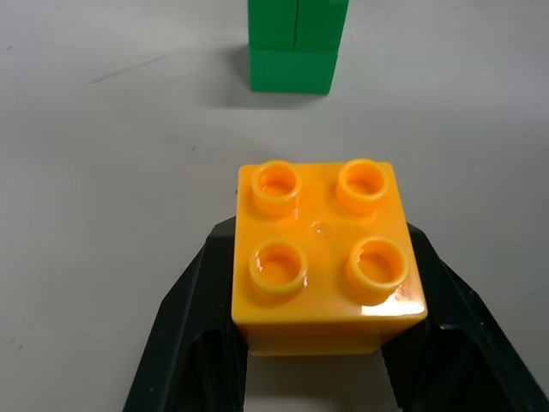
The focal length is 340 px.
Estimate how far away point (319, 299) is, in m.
0.06
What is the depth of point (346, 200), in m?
0.07
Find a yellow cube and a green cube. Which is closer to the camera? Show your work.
Yellow cube: at (327, 283), depth ≈ 6.2 cm
Green cube: at (277, 70), depth ≈ 12.4 cm
Comparison: 6.2 < 12.4
Closer to the camera: yellow cube
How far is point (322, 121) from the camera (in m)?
0.13
